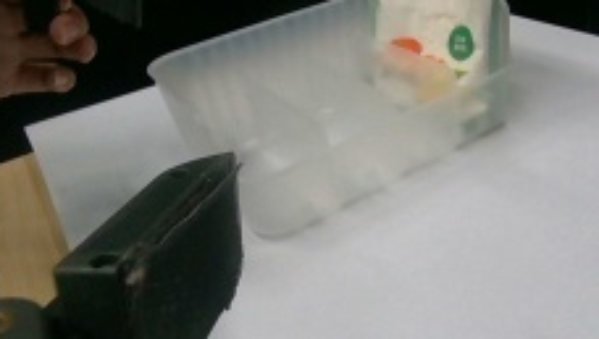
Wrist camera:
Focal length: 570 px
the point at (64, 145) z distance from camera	22 inches
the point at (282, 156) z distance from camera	18 inches
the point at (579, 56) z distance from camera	19 inches
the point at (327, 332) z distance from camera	11 inches
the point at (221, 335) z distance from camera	12 inches
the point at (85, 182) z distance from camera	19 inches
